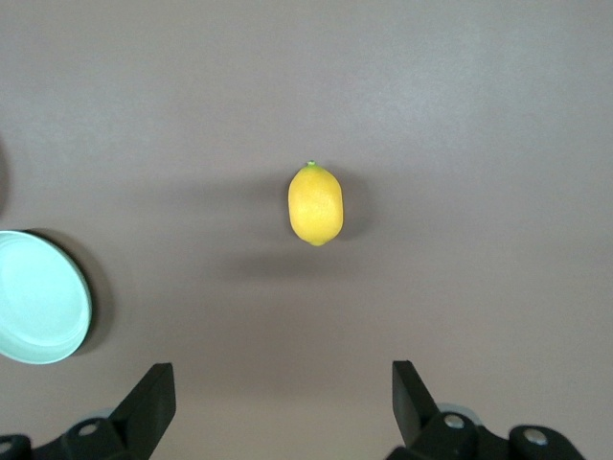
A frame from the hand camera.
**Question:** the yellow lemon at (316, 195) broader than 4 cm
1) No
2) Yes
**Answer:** 2)

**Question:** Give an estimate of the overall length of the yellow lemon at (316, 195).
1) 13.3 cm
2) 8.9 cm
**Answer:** 2)

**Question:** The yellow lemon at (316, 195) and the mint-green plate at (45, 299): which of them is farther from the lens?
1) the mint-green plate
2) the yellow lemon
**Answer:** 1)

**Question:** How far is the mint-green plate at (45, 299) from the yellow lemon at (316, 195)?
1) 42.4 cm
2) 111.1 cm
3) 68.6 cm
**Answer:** 1)

